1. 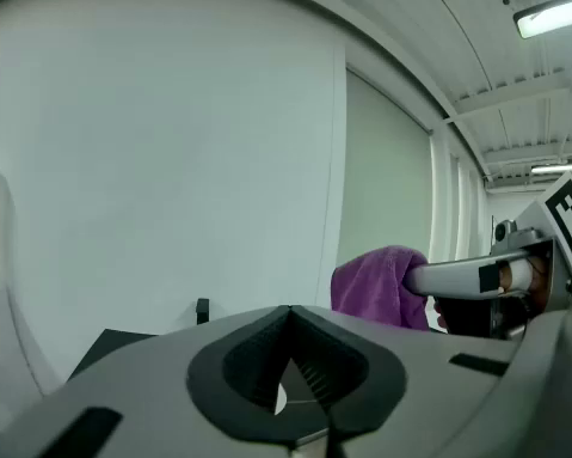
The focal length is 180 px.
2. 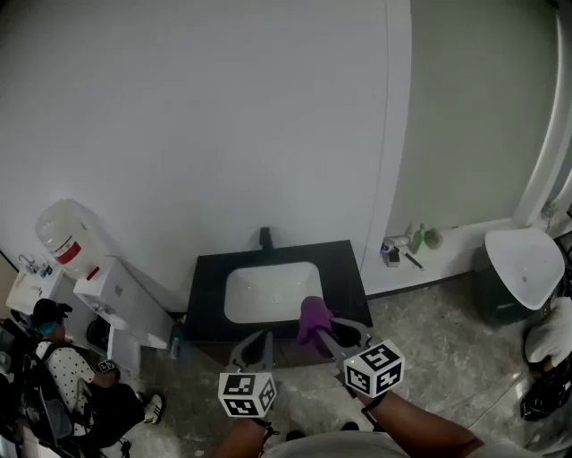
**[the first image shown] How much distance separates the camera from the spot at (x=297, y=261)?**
83.0cm

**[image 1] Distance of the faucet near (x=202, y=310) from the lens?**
55.8cm

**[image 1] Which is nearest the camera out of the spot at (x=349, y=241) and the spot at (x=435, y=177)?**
the spot at (x=349, y=241)

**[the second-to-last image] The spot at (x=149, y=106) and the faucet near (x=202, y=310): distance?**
80.6cm

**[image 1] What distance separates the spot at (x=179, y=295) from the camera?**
62.6cm

